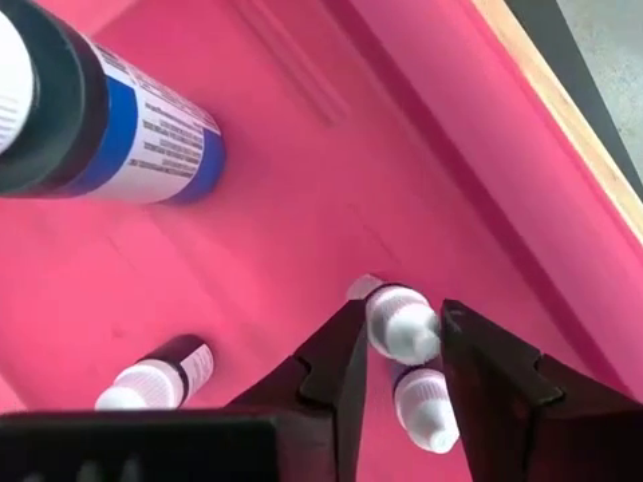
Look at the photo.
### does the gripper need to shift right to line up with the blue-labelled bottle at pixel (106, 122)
no

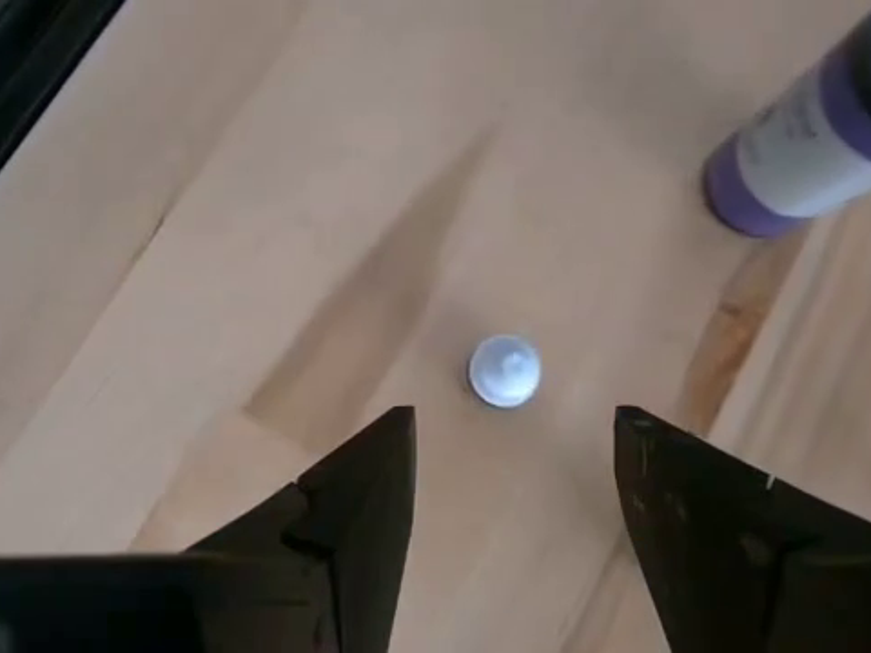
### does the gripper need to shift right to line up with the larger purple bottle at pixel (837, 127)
yes

